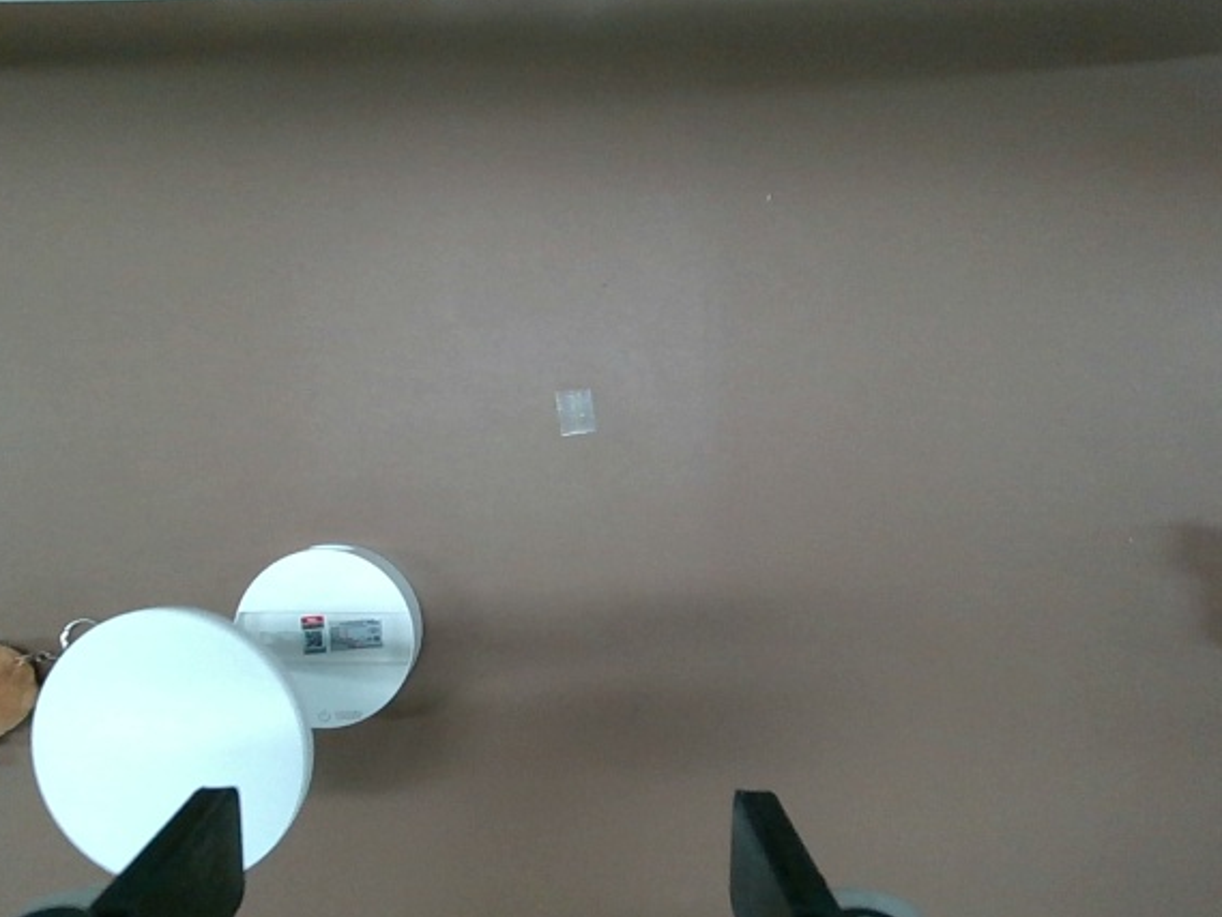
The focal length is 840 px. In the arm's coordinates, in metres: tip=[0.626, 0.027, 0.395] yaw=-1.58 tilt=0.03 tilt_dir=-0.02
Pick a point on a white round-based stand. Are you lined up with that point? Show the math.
White round-based stand: at (331, 632)
Where the gripper would land: (527, 549)
Offset right in the picture ~ -0.129 m
Offset up in the picture ~ -0.048 m
Picture right, in the arm's axes = (cos(yaw), sin(yaw)) = (cos(-1.58), sin(-1.58)) = (-0.009, -1.000)
Picture up, in the arm's axes = (-sin(yaw), cos(yaw)) = (1.000, -0.009)
Move = offset right * picture right + offset up * picture up = -0.129 * (-0.009, -1.000) + (-0.048) * (1.000, -0.009) = (-0.047, 0.129) m
Target = tip + move = (0.626, 0.027) + (-0.047, 0.129) = (0.579, 0.156) m
Distance to move = sqrt((-0.047)**2 + 0.129**2) = 0.137 m
Lined up (within 0.02 m)? 0.137 >= 0.02, so no
